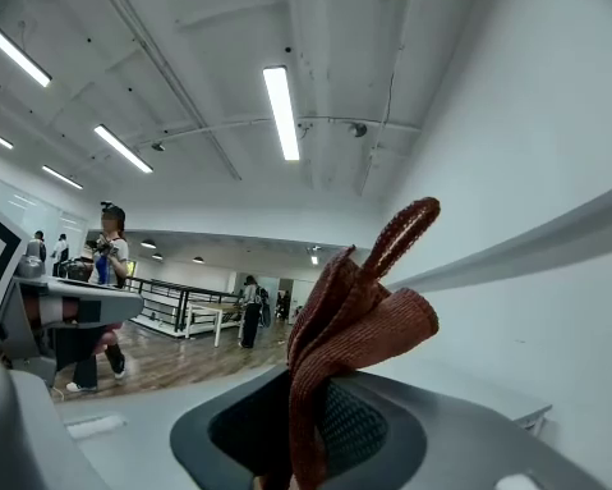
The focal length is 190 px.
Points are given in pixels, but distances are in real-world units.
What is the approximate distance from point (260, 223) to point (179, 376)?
2.533 m

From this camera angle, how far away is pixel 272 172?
329.6 centimetres

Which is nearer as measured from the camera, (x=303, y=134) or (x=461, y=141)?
(x=461, y=141)

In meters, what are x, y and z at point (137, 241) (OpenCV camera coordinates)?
(-5.176, -0.276, 4.918)

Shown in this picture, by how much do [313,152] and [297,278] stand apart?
2787mm

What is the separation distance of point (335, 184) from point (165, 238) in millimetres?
5063

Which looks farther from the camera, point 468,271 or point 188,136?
point 188,136

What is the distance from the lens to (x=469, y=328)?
96.7 centimetres

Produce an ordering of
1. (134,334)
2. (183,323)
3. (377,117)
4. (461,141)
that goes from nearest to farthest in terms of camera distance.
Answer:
(461,141) → (377,117) → (134,334) → (183,323)

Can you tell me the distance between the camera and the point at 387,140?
2.029 metres

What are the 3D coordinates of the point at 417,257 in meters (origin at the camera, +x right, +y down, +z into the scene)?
(1.051, 0.099, 1.681)

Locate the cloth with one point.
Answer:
(348, 323)

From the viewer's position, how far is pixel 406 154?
2082 mm

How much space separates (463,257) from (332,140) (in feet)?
6.695

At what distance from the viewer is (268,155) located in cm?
292.1

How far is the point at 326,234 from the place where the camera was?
10.167 ft

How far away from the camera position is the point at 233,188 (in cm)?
355.4

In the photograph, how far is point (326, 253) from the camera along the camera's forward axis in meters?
4.531
